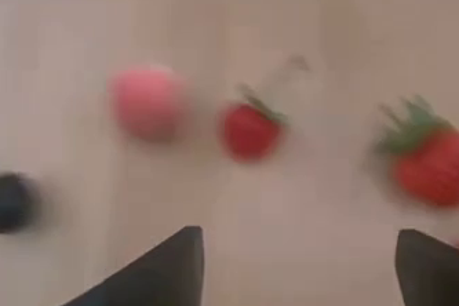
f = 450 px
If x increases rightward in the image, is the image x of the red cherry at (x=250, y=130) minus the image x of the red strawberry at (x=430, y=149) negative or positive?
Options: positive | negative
negative
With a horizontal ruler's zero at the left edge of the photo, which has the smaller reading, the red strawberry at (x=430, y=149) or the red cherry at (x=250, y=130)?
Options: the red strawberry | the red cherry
the red cherry
